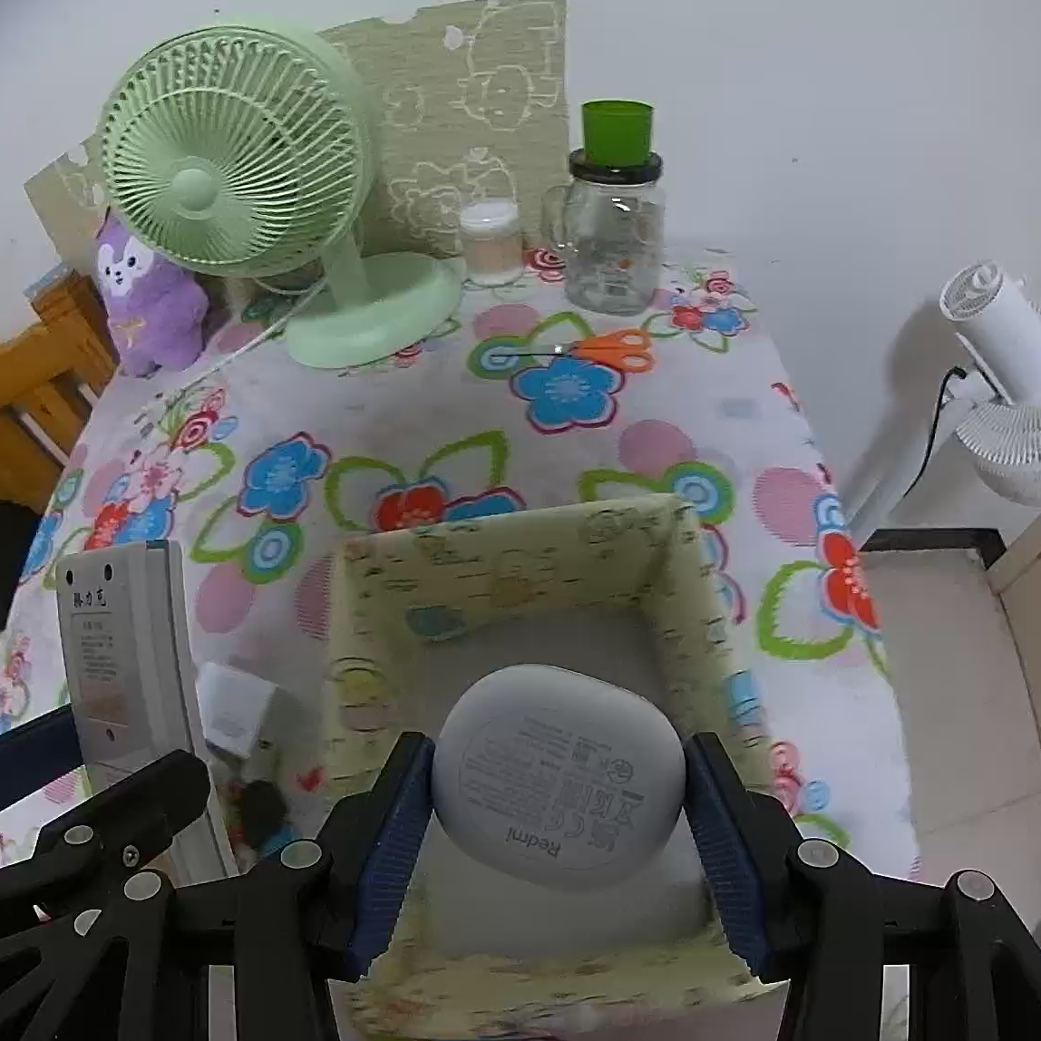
1. A time-of-flight sensor at the camera times light round trips. Which gives the longer round trip: the white charger block near (554, 771) or the green lid? Answer in JSON.
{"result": "the green lid"}
2. Would a student be correct in claiming the camera is closer to the green lid than to the white charger block near (554, 771)? Answer in JSON.
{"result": "no"}
